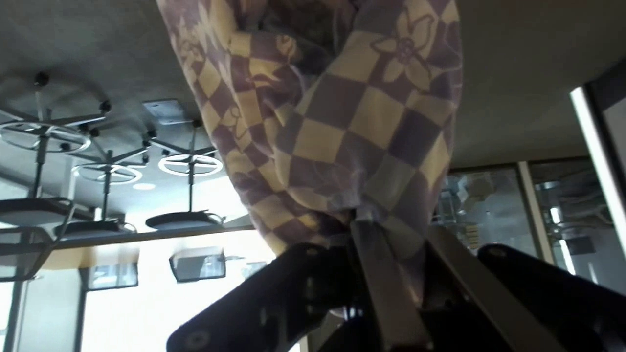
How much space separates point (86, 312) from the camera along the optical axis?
13.930 feet

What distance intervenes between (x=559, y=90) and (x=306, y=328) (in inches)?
141.27

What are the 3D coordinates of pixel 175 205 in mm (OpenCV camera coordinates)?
(-1953, 388, 5044)

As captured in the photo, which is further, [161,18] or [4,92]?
[4,92]

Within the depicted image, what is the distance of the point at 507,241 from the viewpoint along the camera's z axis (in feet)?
16.366

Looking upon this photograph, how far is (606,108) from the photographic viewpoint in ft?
9.174

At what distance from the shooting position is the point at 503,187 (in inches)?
201.55

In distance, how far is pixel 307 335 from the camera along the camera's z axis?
0.115m

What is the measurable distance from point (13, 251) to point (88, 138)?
954mm

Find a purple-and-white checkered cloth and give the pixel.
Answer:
(362, 127)

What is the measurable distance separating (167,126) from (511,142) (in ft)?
11.945

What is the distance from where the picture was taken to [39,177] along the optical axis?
2.494m

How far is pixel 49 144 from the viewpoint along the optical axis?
2623 mm

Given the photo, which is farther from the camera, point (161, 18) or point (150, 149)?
point (150, 149)

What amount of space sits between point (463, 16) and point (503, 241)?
12.858 feet

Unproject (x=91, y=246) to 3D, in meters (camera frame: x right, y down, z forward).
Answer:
(-1.399, 0.431, 2.252)

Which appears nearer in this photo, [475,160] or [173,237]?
[173,237]

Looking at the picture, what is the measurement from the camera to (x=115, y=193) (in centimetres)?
426.2
